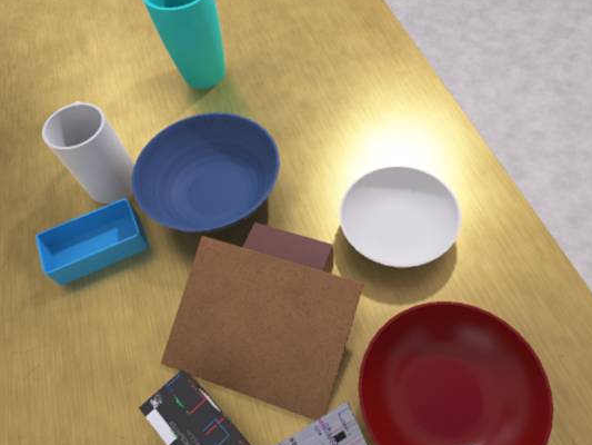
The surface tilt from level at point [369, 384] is 57 degrees.
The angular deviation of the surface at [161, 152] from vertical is 31 degrees.
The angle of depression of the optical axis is 57 degrees.
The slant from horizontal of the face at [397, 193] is 30 degrees.
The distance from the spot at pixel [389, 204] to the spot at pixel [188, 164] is 25.7 centimetres.
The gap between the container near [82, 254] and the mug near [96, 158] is 2.5 centimetres.
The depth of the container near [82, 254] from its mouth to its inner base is 2.7 centimetres.
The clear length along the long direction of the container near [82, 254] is 10.4 centimetres.
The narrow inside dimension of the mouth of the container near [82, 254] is 5.3 centimetres.
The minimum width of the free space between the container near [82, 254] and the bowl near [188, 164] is 1.9 centimetres.
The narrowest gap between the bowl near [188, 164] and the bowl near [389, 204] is 7.6 centimetres.
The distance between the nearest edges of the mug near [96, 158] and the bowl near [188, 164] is 1.8 centimetres.
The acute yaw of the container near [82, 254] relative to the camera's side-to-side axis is 25 degrees.
